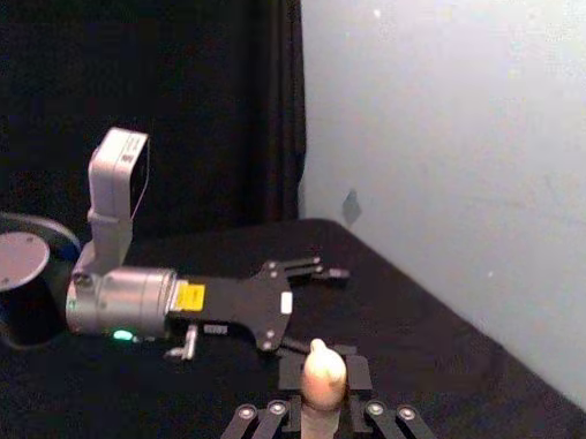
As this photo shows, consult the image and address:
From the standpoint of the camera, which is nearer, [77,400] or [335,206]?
[77,400]

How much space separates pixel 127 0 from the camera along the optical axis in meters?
0.813

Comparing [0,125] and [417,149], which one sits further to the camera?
[0,125]

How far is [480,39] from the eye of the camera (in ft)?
1.629

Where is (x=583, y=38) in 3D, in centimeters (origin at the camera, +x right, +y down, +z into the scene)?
(25.4, -15.9, 39.1)

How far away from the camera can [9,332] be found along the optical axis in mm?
353

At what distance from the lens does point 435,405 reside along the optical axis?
0.441 meters

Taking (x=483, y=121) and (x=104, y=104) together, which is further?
(x=104, y=104)

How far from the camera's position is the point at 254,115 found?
0.965 m

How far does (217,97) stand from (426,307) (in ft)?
1.932

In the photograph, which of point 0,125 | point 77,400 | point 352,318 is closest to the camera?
point 77,400

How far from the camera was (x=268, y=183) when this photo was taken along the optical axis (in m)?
0.986

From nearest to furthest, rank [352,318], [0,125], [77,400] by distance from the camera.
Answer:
[77,400]
[352,318]
[0,125]

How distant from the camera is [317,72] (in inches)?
34.30

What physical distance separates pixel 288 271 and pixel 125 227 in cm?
15.1

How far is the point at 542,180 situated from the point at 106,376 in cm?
49.0

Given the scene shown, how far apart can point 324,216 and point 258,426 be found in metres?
0.812

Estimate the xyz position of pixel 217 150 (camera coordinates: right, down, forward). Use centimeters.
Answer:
(-15.8, -14.5, 96.0)

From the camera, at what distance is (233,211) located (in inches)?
40.23

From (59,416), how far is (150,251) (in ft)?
1.184

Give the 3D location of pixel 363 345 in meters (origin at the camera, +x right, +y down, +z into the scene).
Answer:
(0.084, 0.149, 0.532)

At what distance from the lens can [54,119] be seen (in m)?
0.829

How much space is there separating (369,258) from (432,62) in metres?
0.312
